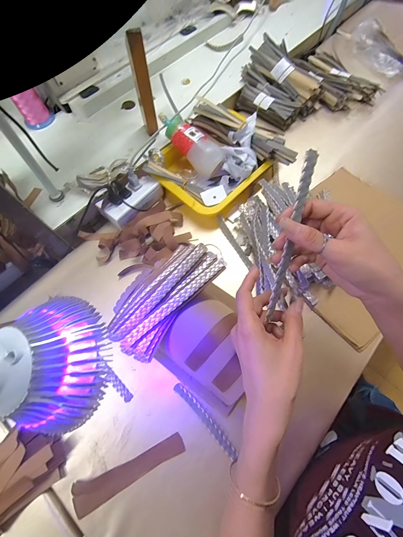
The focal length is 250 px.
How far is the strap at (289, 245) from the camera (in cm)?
25.1
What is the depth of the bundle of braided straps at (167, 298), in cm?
32.9
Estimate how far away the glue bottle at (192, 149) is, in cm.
51.7
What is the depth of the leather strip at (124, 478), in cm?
35.4
